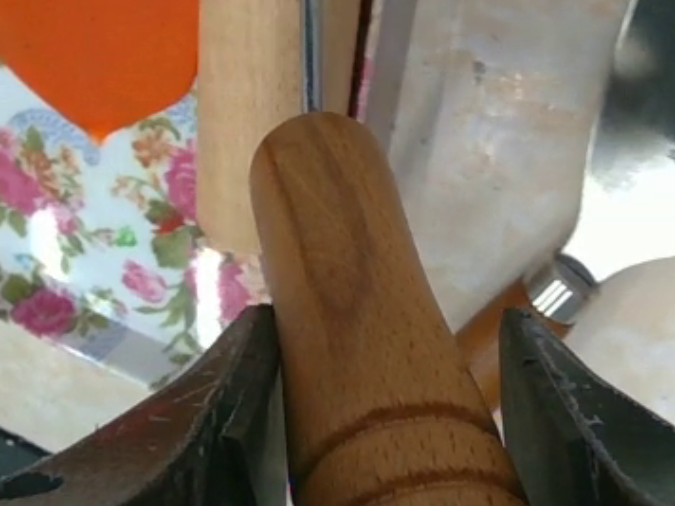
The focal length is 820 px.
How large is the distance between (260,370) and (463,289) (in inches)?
5.89

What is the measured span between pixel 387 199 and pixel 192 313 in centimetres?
17.7

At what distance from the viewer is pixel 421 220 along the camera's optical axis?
24.8cm

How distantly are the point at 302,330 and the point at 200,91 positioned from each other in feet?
0.358

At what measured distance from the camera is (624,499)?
0.065 meters

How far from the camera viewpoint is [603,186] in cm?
21.0

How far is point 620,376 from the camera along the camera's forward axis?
24.2 centimetres

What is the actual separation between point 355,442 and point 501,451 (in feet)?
0.062

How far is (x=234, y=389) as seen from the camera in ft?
0.338

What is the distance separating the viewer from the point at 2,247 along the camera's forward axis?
342mm

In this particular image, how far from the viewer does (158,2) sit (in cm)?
24.8

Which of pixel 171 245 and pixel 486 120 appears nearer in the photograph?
pixel 486 120

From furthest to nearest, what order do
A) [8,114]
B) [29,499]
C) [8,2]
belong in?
[8,114] > [8,2] > [29,499]

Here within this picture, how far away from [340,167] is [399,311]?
38 millimetres

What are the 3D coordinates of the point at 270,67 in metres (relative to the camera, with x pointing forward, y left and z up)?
(0.198, 0.016, 0.045)

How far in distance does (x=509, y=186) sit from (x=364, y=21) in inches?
2.40

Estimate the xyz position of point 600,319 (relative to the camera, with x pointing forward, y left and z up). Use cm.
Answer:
(23.6, -7.7, -2.0)

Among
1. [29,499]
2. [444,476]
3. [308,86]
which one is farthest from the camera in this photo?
[308,86]

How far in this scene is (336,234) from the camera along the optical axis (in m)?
0.137

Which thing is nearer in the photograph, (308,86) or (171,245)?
(308,86)

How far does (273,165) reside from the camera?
0.512 feet

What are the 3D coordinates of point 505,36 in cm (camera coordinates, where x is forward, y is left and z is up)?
(20.9, -4.4, 5.7)

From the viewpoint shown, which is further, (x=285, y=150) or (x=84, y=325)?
(x=84, y=325)
